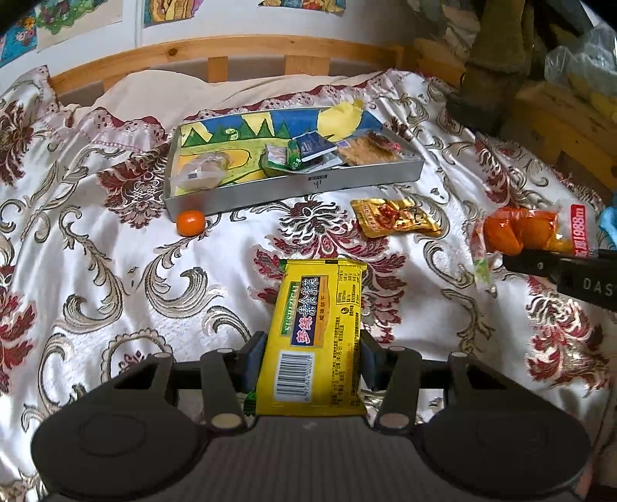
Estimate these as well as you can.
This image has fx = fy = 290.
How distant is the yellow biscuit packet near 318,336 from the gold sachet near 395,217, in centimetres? Best guess: 22.3 cm.
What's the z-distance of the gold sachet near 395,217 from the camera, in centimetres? Maybe 32.1 cm.
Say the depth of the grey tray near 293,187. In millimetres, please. It's roughly 334 mm from the lens.
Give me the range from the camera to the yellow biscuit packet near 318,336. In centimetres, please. Looks like 14.3 cm.
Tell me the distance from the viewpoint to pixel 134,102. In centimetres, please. Close to 42.1 cm.
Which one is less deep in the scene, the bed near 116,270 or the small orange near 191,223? Looks like the bed.
